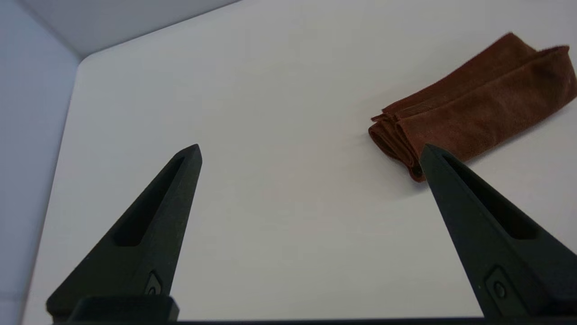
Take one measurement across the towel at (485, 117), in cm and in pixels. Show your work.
Actual size ≈ 8.7 cm
Edge pixels: (456, 69), (501, 143)
Size in pixels = √((501 − 456)² + (143 − 69)²) = 87 px
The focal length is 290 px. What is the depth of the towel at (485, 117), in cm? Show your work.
Depth = focal length × actual size ÷ size in pixels = 290 × 8.7 ÷ 87 = 29.0 cm
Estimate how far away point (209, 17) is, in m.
0.49
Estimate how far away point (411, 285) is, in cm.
25.3
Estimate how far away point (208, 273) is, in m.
0.30
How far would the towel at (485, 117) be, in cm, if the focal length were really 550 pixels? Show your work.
Depth = focal length × actual size ÷ size in pixels = 550 × 8.7 ÷ 87 = 55.0 cm
